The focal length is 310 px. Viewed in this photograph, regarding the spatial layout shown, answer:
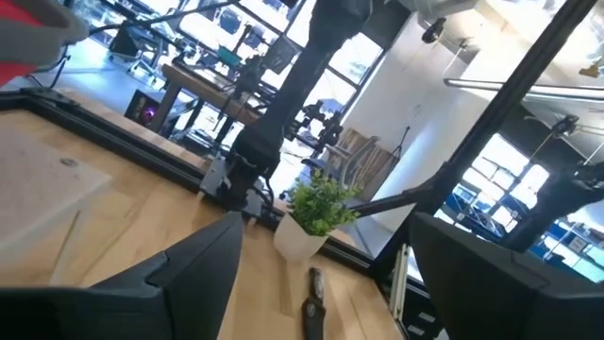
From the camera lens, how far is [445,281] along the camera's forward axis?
0.277 ft

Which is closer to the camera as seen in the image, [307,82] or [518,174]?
[307,82]

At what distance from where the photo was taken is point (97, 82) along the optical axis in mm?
3075

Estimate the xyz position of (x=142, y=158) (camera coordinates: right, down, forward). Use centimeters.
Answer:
(-28.3, -2.6, 53.4)

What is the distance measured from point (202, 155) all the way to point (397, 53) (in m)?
3.00

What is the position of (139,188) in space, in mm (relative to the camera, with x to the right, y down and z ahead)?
(-257, 24, 473)

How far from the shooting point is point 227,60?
84.29 inches

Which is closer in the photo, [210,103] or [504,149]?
[210,103]

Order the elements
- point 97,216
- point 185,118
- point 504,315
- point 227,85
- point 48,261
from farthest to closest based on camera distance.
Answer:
point 185,118 → point 227,85 → point 97,216 → point 48,261 → point 504,315

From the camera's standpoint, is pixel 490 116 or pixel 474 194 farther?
pixel 474 194

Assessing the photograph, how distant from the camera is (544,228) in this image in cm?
72.5

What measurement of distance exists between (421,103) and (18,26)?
14.877 ft

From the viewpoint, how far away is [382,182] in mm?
4455

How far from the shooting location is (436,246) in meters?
0.09

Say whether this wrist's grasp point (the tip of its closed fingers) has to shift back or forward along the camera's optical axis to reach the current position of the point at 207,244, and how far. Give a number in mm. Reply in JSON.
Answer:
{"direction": "back", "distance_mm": 32}

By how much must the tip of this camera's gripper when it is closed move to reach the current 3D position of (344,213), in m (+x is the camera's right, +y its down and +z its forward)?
(0.059, 0.050, 0.411)

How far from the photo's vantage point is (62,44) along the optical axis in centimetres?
13.3

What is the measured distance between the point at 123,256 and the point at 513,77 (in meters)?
0.71

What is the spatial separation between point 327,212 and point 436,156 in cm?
390.8

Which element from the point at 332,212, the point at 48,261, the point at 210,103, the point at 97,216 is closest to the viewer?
the point at 48,261

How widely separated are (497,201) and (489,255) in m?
5.03

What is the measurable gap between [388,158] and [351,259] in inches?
153.93

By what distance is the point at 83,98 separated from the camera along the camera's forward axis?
2.057ft

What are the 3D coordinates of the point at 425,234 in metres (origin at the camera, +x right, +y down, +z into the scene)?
(0.038, 0.019, 0.096)

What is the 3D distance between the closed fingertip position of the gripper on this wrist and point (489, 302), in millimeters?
53

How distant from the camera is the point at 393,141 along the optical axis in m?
4.34

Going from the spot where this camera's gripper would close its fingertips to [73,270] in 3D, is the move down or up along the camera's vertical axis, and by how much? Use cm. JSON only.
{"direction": "down", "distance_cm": 7.5}
